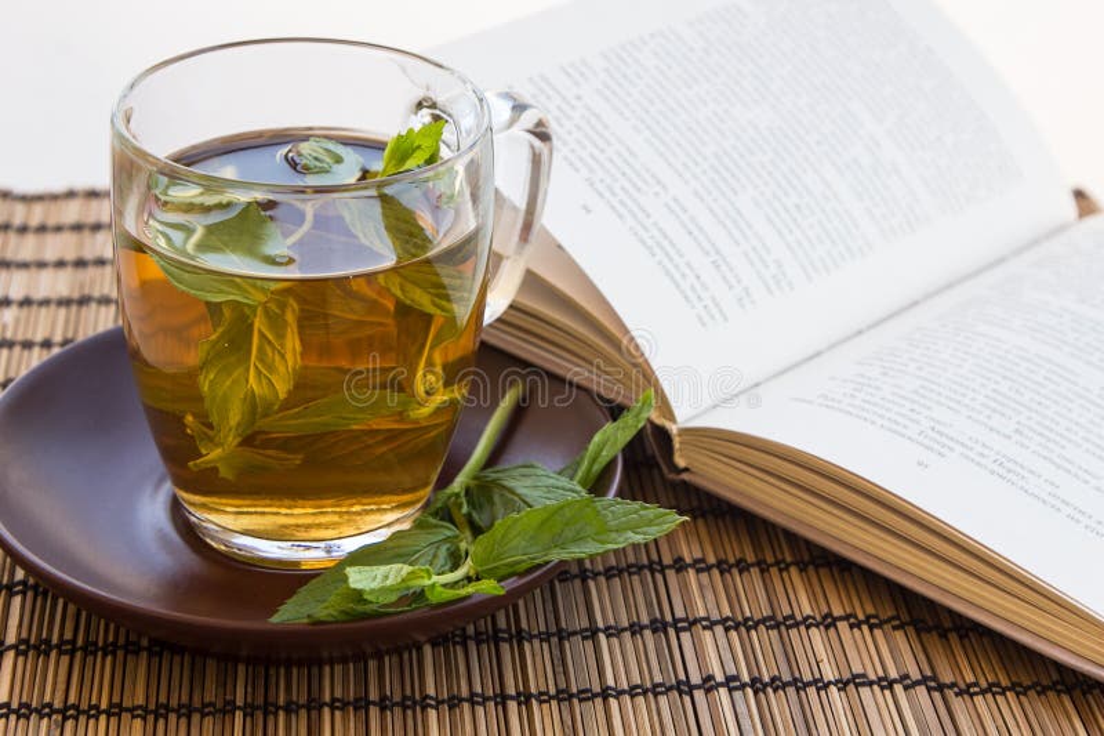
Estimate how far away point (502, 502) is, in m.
0.53
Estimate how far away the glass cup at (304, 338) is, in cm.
53.3
